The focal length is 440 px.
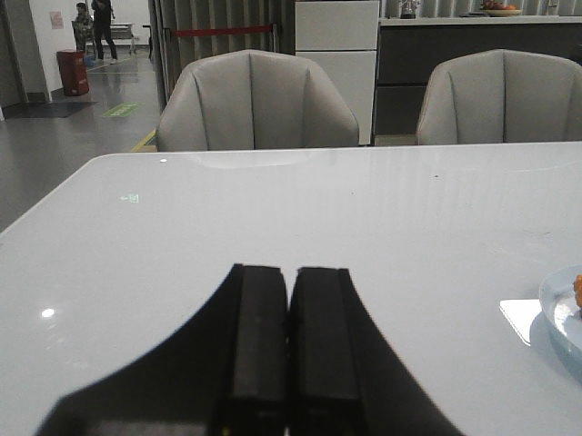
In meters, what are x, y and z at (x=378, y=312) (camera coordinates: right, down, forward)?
(0.081, 0.107, 0.415)

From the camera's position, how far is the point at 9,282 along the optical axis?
0.472 metres

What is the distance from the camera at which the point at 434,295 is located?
439 millimetres

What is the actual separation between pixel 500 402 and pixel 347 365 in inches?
11.84

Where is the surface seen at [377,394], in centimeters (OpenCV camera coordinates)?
(1.4, 3.2, 7.3)

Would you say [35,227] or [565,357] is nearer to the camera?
[565,357]

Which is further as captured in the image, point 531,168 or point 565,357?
point 531,168

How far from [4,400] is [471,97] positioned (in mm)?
1069

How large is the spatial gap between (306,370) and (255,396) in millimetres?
10

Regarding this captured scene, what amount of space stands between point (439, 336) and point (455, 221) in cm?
24.2

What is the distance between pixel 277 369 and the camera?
0.258 feet

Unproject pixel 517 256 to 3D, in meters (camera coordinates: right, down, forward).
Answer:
(0.254, 0.066, 0.505)

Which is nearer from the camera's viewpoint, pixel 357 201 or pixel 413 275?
pixel 413 275

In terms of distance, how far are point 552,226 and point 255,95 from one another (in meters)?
0.812

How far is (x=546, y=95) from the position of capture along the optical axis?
1.070 m

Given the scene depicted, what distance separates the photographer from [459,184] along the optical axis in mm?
713

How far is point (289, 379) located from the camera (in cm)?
7.7

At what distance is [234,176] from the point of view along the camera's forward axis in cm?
76.7

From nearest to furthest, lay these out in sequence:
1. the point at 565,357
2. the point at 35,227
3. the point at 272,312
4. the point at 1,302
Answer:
the point at 272,312
the point at 565,357
the point at 1,302
the point at 35,227

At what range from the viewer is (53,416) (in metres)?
0.059

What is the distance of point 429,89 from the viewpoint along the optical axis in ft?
3.535

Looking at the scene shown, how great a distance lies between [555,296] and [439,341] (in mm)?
135

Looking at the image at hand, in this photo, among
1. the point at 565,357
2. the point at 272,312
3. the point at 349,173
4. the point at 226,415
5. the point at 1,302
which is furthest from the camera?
the point at 349,173
